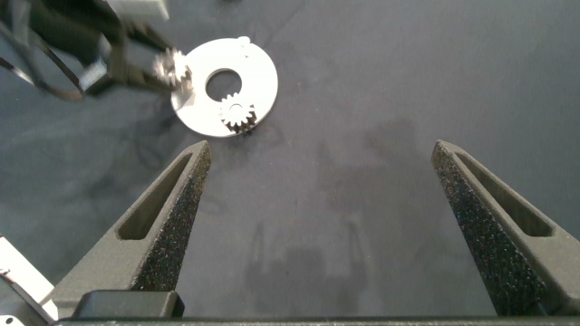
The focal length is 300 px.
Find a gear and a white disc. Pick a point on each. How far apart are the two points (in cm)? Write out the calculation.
Gear: pixel (236, 111), depth ≈ 35.3 cm
White disc: pixel (224, 54), depth ≈ 39.4 cm
Offset in the image plane ≈ 8.8 cm
Depth offset = 39.4 - 35.3 = 4.1 cm
Total distance = √(offset in the image plane² + depth offset²) = √(8.8² + 4.1²) = 9.7 cm
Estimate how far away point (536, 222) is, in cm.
8.2
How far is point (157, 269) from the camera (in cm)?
7.7
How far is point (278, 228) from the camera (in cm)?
33.6
